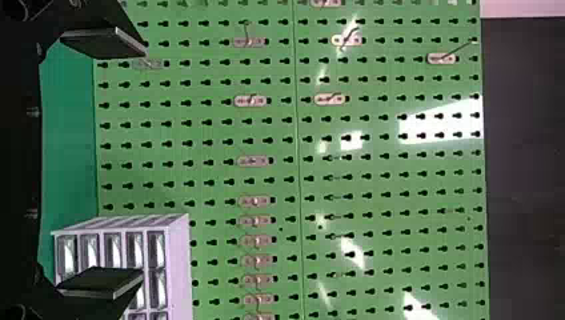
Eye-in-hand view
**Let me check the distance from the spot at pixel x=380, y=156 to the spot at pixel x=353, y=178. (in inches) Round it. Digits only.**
4

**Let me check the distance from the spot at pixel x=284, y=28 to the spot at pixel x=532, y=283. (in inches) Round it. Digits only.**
78

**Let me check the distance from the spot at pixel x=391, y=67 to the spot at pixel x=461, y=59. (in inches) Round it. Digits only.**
8

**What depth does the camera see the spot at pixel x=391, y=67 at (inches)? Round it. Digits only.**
29

